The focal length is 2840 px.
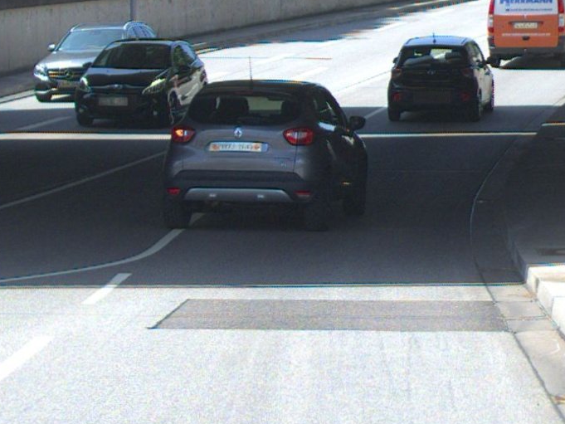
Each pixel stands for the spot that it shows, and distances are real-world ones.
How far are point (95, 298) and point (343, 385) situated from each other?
6.22 metres

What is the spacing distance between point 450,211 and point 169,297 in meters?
10.9

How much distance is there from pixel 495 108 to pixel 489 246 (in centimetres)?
2291

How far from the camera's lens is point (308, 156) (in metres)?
29.2

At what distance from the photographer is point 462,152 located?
142 ft

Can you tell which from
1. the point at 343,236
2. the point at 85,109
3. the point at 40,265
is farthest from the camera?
the point at 85,109

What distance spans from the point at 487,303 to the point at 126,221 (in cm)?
986

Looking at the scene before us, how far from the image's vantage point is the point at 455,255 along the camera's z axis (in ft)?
88.4

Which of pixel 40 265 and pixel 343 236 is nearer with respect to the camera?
pixel 40 265

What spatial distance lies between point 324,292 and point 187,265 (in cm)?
287

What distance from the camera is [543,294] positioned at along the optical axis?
22540 mm

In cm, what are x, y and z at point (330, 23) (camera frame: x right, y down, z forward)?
(136, -525, 7978)

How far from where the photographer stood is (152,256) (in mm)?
26338

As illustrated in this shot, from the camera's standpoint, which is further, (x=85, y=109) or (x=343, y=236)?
(x=85, y=109)

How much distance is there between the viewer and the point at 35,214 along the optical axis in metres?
32.3

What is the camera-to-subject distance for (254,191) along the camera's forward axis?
96.0 feet

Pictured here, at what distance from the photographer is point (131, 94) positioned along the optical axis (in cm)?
4959

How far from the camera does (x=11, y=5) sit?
202 feet

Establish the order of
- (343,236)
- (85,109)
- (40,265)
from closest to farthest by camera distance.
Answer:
(40,265) < (343,236) < (85,109)

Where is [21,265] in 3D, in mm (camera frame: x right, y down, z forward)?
(-2307, 467, 25311)

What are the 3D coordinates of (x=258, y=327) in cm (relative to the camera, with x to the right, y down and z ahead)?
(-16, 79, 1976)

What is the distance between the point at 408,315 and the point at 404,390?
16.4ft
